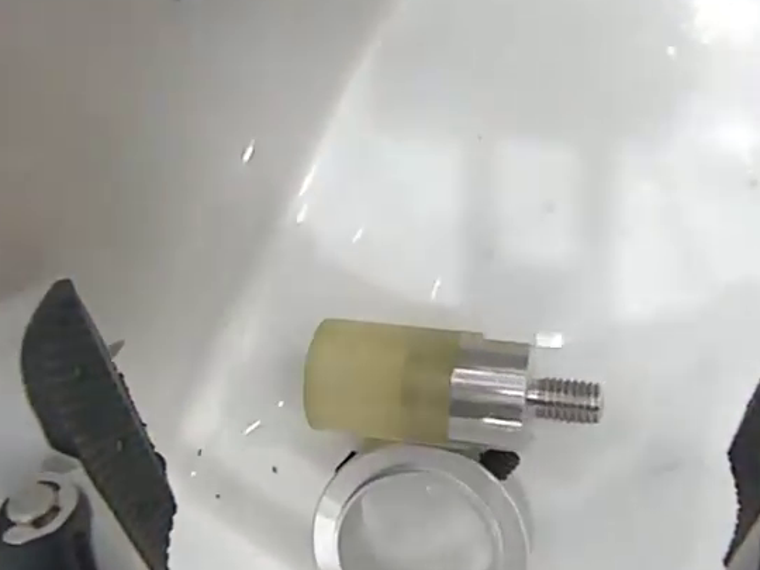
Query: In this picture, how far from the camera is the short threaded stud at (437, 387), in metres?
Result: 0.153 m
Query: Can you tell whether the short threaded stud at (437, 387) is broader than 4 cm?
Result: nope
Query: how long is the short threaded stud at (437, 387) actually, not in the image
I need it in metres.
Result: 0.070 m
